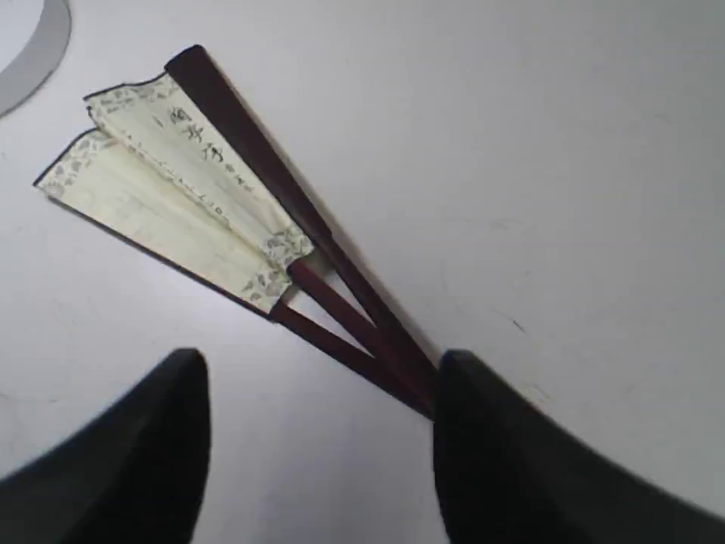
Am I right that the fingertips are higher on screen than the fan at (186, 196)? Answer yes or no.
No

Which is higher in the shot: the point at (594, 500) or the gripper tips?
The gripper tips

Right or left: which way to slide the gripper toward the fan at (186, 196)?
Left

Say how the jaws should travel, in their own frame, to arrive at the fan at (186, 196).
Left by 8.5 centimeters, then down by 5.5 centimeters, then forward by 31.4 centimeters

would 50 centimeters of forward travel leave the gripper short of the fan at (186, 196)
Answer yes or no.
No

